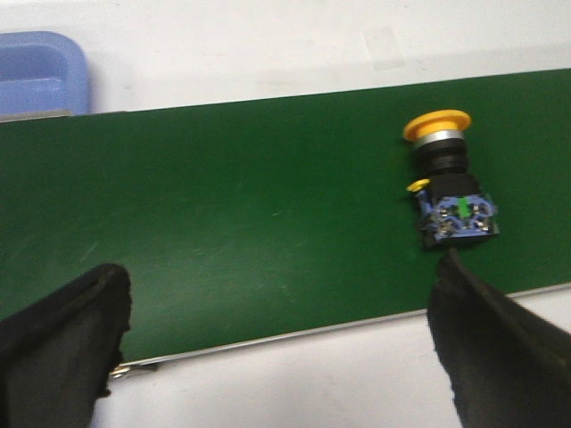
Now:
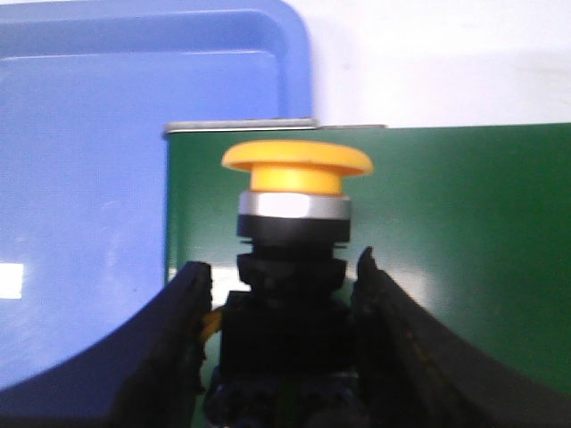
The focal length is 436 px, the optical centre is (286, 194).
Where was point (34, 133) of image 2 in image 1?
out of view
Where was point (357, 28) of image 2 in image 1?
[136, 59]
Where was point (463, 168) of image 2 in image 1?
[184, 136]
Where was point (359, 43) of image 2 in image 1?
[138, 69]
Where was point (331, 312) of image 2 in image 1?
moved
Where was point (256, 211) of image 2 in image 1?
moved
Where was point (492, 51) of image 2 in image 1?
[240, 72]
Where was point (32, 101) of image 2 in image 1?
out of view
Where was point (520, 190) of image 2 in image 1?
[225, 147]
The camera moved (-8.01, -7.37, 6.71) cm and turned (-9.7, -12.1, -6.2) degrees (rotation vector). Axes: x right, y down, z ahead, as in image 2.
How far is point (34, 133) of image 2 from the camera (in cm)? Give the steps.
In image 1: out of view, so can't triangulate
Depth: about 30.3 cm
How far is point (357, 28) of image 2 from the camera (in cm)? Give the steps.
In image 1: (136, 59)
Lens distortion: small
With the camera's turn undone = (136, 59) rotated by (9.7, 12.1, 6.2) degrees = (246, -30)
Parallax in x = 246 - 357 = -111 px
Pixels from centre = 246 - 286 = -40 px
Depth = (focal length * move right - pixels from centre * move ahead) / parallax = (436 * (-8.01) - (-40) * 6.71) / (-111) = (-3492.36 - (-268.4)) / (-111) = -3223.96 / (-111) = 29.0 cm
